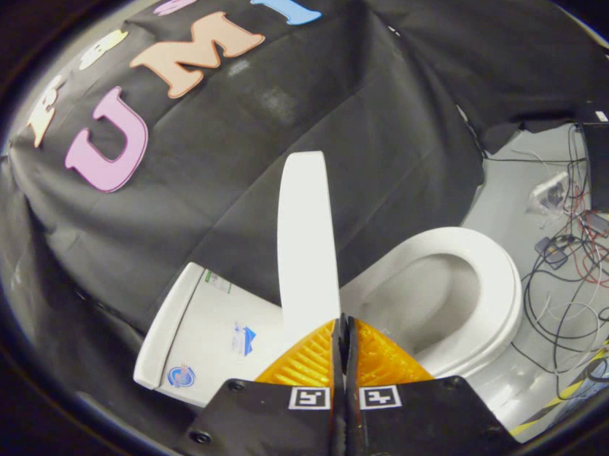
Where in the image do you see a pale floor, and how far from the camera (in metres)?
(516,183), 0.665 metres

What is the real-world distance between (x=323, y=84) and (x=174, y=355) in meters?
0.89

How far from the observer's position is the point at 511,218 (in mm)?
612

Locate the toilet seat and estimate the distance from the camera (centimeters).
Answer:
[494, 285], 24.3 centimeters

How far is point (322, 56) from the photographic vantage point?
24.49 inches

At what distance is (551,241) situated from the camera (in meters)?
0.42

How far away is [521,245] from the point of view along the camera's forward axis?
0.52m

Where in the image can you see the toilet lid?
(307,239)

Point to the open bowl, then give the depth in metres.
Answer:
(418, 301), 0.456 metres

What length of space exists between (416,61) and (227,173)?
0.96 m

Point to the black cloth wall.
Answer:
(241, 177)

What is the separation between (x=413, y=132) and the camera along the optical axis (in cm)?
76.0

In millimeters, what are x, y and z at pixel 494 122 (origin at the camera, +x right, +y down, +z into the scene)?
(970, -666, 849)

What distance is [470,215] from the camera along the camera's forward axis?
79.2 cm

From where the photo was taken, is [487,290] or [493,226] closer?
[487,290]

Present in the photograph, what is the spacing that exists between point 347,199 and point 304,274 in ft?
2.05

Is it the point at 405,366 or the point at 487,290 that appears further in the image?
the point at 487,290

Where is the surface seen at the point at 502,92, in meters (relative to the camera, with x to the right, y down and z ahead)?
(0.979, -0.840, 0.711)

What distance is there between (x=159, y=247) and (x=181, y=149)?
321 mm

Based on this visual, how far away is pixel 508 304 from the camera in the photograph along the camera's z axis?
0.21m

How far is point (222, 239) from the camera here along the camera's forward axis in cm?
66.6

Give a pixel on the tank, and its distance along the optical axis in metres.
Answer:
(203,325), 0.364 metres
